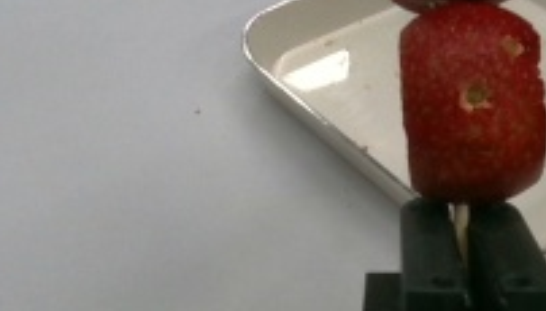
Input: Point to the skewer, then give the depth in centimeters.
Output: (463, 220), 9.3 cm
Input: What's the range from the camera to the spot at pixel (533, 274)?
Output: 7.3 cm.
